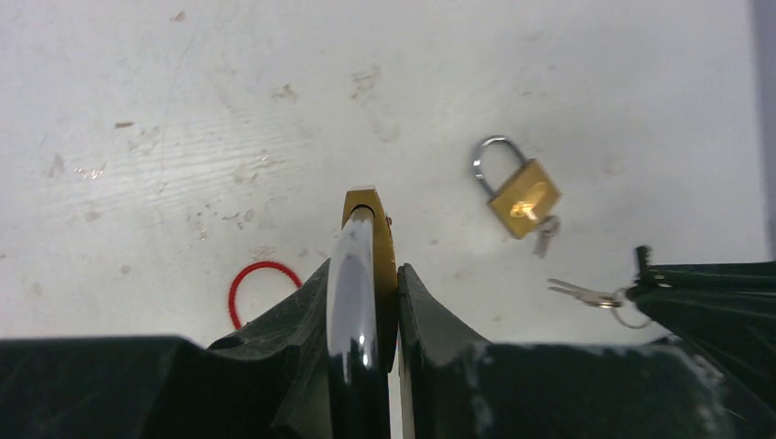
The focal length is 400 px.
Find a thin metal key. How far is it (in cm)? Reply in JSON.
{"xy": [548, 229], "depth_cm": 42.1}
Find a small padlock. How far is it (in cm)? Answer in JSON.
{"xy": [523, 200], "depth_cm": 39.3}
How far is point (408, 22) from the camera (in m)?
0.359
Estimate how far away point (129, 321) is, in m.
0.307
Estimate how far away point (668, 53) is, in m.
0.457
